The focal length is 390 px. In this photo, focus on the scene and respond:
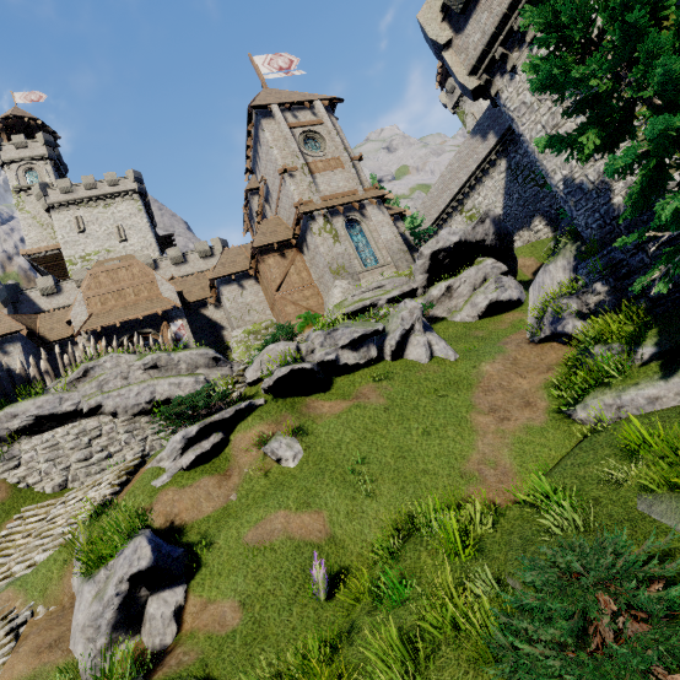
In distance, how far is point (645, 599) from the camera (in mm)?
3544

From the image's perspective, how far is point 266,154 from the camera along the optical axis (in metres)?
28.3

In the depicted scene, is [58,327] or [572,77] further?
[58,327]

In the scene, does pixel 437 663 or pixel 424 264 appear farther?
pixel 424 264

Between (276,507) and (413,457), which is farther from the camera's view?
(413,457)

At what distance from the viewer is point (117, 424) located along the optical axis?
1740 cm

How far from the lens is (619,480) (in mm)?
6654

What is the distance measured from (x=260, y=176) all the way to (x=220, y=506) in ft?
89.7

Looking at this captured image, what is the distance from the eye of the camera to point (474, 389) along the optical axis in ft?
42.3

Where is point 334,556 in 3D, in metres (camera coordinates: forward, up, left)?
(8.80, -4.67, 0.09)

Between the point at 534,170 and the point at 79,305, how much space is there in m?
32.7

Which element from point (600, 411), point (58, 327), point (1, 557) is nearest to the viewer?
point (600, 411)

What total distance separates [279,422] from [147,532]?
4.78 meters

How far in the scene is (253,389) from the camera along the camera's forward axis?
1445 centimetres

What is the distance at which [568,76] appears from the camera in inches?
278

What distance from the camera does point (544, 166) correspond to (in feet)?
42.8

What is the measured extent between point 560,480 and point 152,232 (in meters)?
53.4

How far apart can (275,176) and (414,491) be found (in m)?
25.1

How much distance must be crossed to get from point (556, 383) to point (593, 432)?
2264 millimetres

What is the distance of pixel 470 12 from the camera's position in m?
13.0

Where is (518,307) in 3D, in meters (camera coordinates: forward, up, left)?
(20.03, 1.74, -9.40)

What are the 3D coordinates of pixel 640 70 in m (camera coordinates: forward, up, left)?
(6.05, 4.49, -5.00)

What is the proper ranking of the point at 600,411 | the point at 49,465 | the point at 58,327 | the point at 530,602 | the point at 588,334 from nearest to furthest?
the point at 530,602 < the point at 600,411 < the point at 588,334 < the point at 49,465 < the point at 58,327
